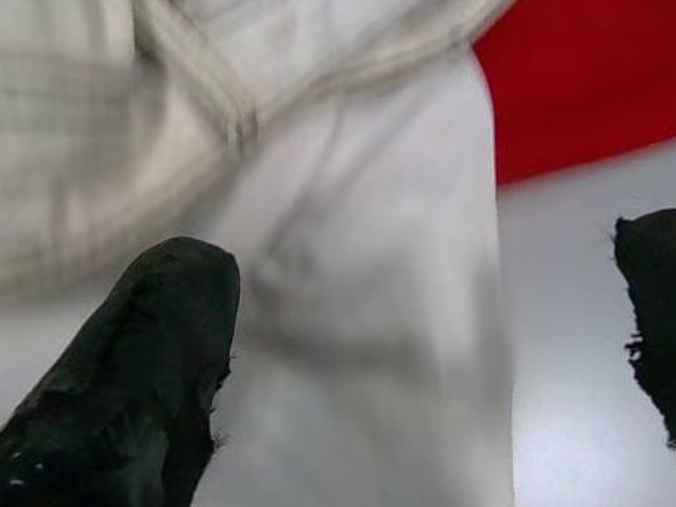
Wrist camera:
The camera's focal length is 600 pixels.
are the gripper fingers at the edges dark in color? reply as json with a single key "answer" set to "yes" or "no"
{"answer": "yes"}

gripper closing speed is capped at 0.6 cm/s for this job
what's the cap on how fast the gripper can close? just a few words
0.6 cm/s

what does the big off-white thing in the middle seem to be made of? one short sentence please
it looks like it's made of fabric with thick sewn seams.

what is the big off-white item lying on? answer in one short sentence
it's lying on a smooth, light grey surface.

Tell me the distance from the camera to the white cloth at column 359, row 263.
Approx. 20.3 centimetres.

